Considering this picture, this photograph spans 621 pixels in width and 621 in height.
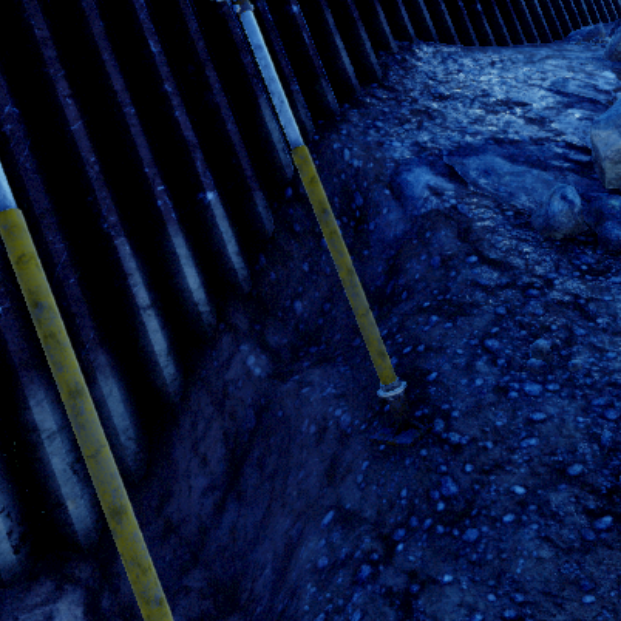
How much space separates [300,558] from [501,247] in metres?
2.54

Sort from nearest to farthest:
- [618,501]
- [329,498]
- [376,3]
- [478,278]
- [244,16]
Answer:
[618,501]
[244,16]
[329,498]
[478,278]
[376,3]

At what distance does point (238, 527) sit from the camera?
11.7 ft

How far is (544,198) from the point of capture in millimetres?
3809

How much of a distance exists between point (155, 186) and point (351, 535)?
3.37 m

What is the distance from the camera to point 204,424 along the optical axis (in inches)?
165

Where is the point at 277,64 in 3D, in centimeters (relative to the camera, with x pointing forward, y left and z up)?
(544, 39, 289)

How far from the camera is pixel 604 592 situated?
5.73 ft

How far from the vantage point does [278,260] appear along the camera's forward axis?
16.3ft

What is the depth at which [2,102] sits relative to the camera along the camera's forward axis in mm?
3846

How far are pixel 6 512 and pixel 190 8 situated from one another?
4876 mm

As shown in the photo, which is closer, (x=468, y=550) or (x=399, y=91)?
(x=468, y=550)

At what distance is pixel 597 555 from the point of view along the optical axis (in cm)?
188

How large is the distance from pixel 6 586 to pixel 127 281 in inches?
89.6

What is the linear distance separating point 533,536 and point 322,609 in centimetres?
97

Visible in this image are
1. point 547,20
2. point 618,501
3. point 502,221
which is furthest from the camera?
point 547,20

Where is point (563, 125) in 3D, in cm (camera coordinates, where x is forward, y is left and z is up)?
(504, -266, 196)

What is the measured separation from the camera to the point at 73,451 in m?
3.99

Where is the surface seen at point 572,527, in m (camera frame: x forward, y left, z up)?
(2.02, -0.99, -0.80)

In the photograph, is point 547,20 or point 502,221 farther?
point 547,20

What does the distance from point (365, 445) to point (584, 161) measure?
136 inches

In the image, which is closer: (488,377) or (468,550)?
(468,550)

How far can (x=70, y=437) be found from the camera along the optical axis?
13.1ft
